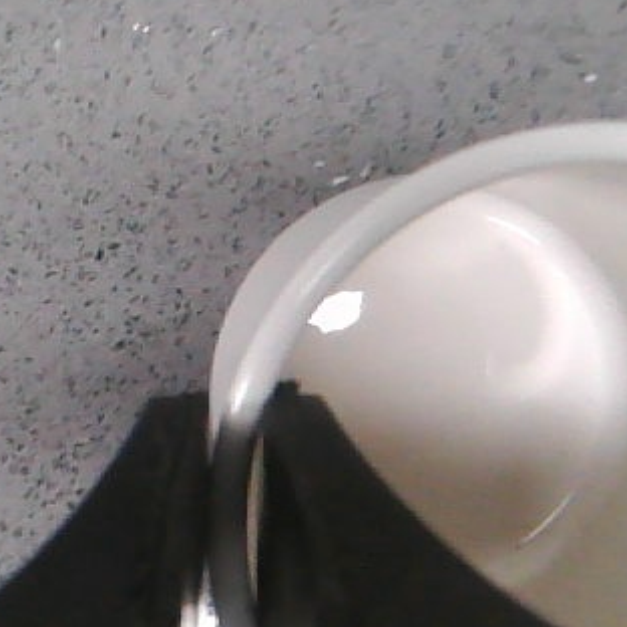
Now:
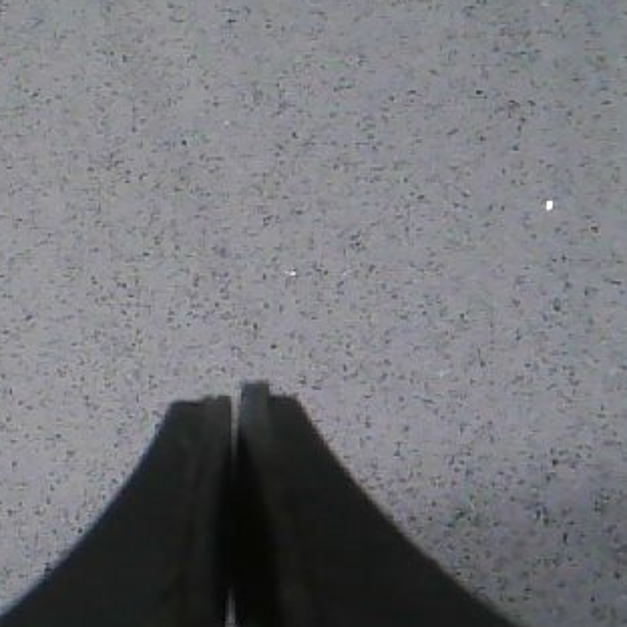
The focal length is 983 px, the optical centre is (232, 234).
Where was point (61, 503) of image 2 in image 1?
out of view
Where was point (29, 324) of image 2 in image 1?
out of view
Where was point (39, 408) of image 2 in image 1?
out of view
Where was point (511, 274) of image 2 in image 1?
[437, 46]
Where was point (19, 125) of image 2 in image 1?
out of view
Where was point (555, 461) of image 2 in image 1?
hidden
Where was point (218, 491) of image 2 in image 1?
on the gripper
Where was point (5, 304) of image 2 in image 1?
out of view
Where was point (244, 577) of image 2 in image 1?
on the gripper
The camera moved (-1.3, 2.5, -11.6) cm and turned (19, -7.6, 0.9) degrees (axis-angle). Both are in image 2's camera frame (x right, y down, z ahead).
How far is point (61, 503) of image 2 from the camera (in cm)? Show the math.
In image 1: out of view, so can't triangulate
Depth by eye ≈ 41.2 cm
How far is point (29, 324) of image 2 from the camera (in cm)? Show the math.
In image 1: out of view, so can't triangulate
Depth by eye ≈ 46.1 cm
